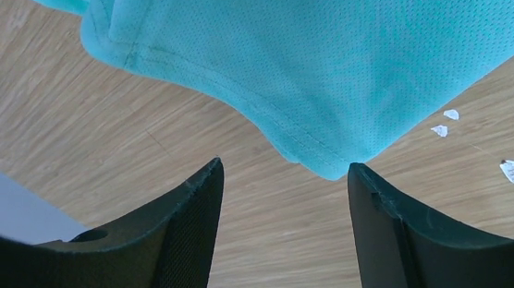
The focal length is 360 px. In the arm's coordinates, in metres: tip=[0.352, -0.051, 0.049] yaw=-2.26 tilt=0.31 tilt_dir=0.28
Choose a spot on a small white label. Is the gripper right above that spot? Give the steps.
Small white label: at (510, 167)
Going straight down, the gripper lands at: (302, 127)
Gap right in the image ≈ 0.097 m
Gap up in the image ≈ -0.013 m
Image right, in the arm's axes = (cos(yaw), sin(yaw)) = (cos(-2.26), sin(-2.26)) = (-0.636, -0.772)
Image up, in the arm's axes = (-sin(yaw), cos(yaw)) = (0.772, -0.636)
Move = gap right × image right + gap up × image up = 0.097 × (-0.636, -0.772) + (-0.013) × (0.772, -0.636) = (-0.072, -0.067) m
Goal = tip + move = (0.352, -0.051) + (-0.072, -0.067) = (0.280, -0.118) m
Length of the move = √((-0.072)² + (-0.067)²) = 0.098 m
Lined up (within 0.02 m)? 0.098 ≥ 0.02, so no
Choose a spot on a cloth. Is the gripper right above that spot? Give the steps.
Cloth: at (336, 18)
Going straight down, the gripper lands at: (302, 127)
Gap right in the image ≈ 0.011 m
Gap up in the image ≈ 0.054 m
Image right, in the arm's axes = (cos(yaw), sin(yaw)) = (cos(-2.26), sin(-2.26)) = (-0.636, -0.772)
Image up, in the arm's axes = (-sin(yaw), cos(yaw)) = (0.772, -0.636)
Move = gap right × image right + gap up × image up = 0.011 × (-0.636, -0.772) + 0.054 × (0.772, -0.636) = (0.035, -0.043) m
Goal = tip + move = (0.352, -0.051) + (0.035, -0.043) = (0.387, -0.094) m
Length of the move = √(0.035² + (-0.043)²) = 0.055 m
Lined up (within 0.02 m)? 0.055 ≥ 0.02, so no
